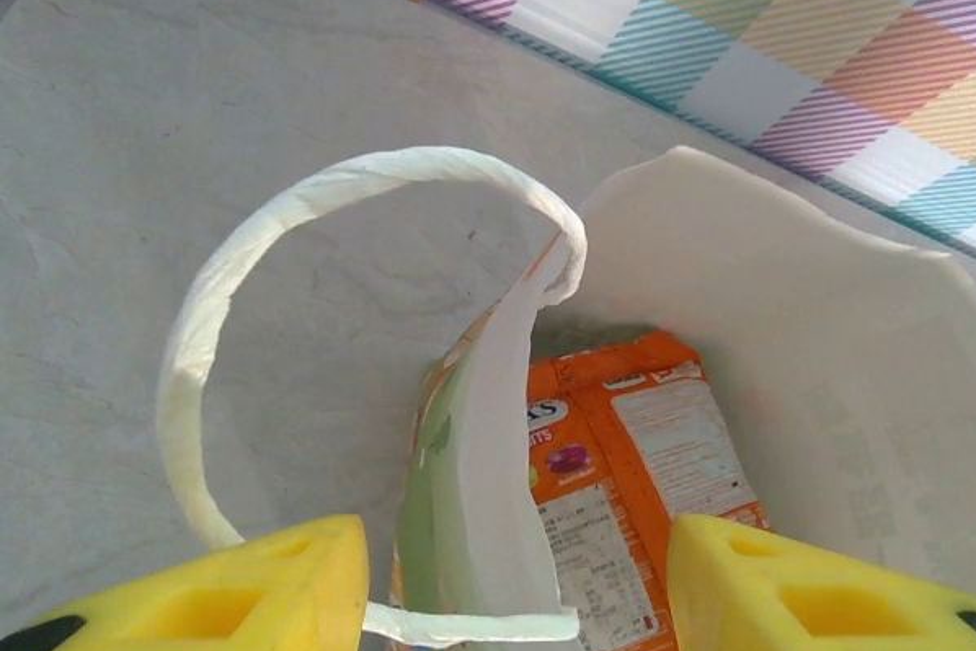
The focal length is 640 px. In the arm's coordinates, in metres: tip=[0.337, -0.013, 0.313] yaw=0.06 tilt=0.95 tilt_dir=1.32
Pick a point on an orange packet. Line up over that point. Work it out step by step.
Orange packet: at (637, 469)
Where the gripper would land: (299, 590)
Offset right in the picture ~ 0.114 m
Offset up in the picture ~ 0.044 m
Picture right, in the arm's axes = (cos(yaw), sin(yaw)) = (cos(0.06), sin(0.06)) = (0.998, 0.060)
Picture up, in the arm's axes = (-sin(yaw), cos(yaw)) = (-0.060, 0.998)
Move = offset right * picture right + offset up * picture up = 0.114 * (0.998, 0.060) + 0.044 * (-0.060, 0.998) = (0.111, 0.051) m
Goal = tip + move = (0.337, -0.013) + (0.111, 0.051) = (0.448, 0.038) m
Length of the move = sqrt(0.111**2 + 0.051**2) = 0.122 m
Lined up before moving (within 0.02 m)? 0.122 >= 0.02, so no
